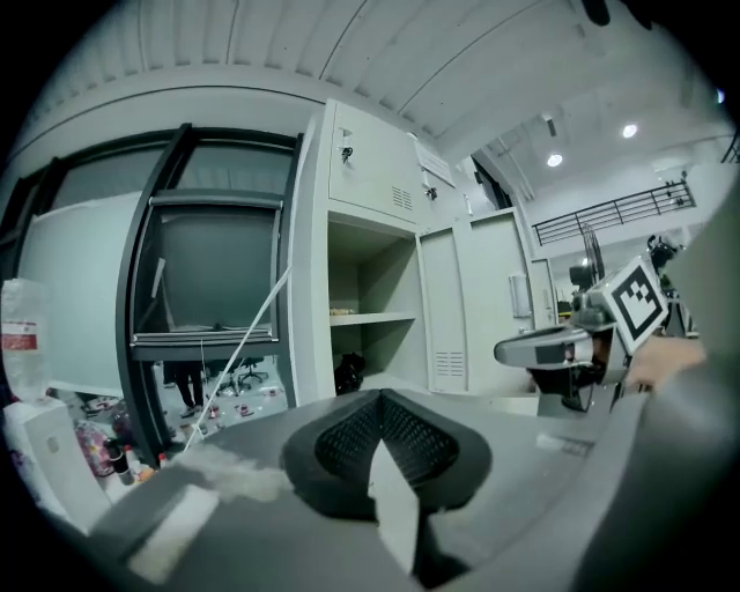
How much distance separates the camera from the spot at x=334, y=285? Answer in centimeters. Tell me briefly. From where the picture was taken, the spot at x=334, y=285 is about 70.2 cm away.
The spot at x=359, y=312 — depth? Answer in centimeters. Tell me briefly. In this image, the depth of the spot at x=359, y=312 is roughly 74.3 cm.
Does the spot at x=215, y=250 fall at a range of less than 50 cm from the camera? No
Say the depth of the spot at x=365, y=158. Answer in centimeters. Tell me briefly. The spot at x=365, y=158 has a depth from the camera of 38.7 cm.
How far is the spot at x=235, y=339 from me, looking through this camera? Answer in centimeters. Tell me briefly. The spot at x=235, y=339 lies at roughly 73.1 cm from the camera.
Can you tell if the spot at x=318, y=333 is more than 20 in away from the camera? No
